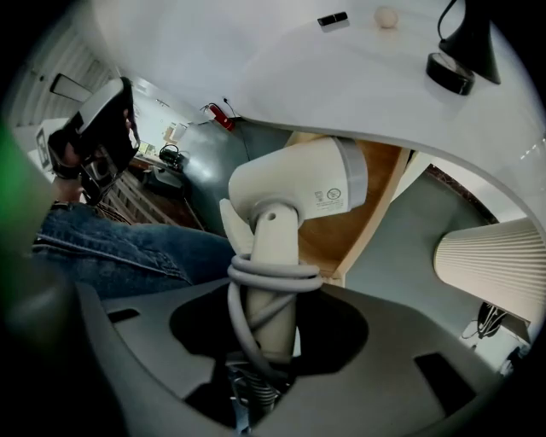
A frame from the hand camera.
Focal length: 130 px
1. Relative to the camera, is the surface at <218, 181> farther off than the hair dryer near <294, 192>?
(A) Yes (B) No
A
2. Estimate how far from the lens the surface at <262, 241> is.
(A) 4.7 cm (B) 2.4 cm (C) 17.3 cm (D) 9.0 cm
D
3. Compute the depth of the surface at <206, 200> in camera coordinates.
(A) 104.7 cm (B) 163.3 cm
B
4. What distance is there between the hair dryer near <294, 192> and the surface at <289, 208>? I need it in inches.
0.5 in
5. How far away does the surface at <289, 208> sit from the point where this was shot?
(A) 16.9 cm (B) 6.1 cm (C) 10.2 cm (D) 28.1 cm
C
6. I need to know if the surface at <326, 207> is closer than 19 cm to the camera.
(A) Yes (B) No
A
